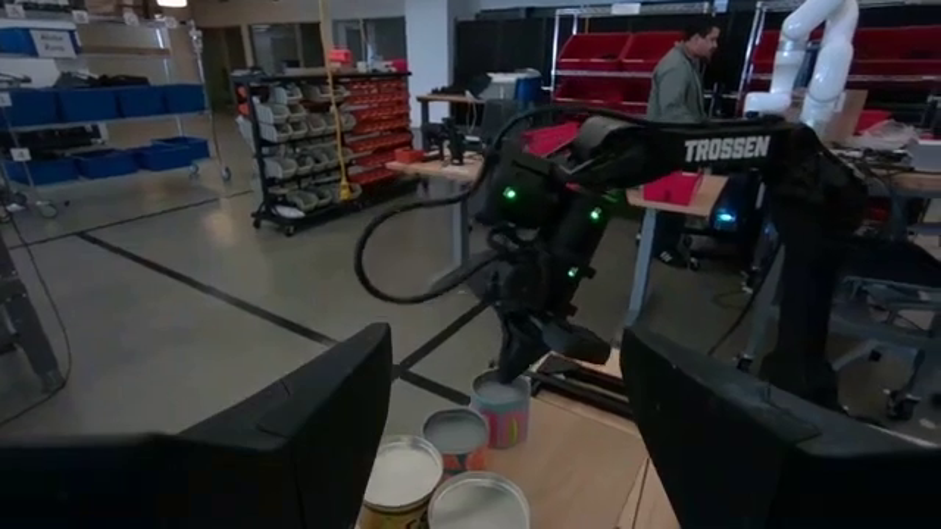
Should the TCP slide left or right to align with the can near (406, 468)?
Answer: Left
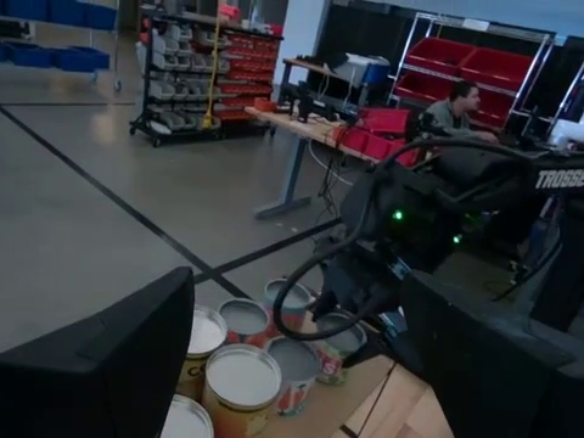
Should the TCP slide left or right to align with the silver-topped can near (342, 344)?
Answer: Right
